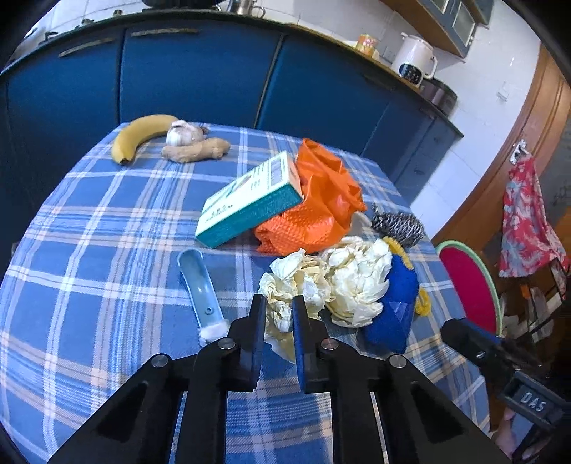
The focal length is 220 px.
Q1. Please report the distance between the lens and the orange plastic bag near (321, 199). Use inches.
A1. 6.0

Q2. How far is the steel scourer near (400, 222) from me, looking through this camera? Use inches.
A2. 9.4

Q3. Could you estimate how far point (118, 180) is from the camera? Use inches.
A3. 7.8

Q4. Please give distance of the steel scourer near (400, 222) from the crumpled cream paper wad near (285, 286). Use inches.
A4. 7.5

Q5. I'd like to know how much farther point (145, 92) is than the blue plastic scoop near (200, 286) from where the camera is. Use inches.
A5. 7.9

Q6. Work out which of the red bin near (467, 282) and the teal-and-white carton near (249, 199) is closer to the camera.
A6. teal-and-white carton

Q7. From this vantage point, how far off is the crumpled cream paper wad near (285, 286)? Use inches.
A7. 4.8

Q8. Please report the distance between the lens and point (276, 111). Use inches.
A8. 21.3

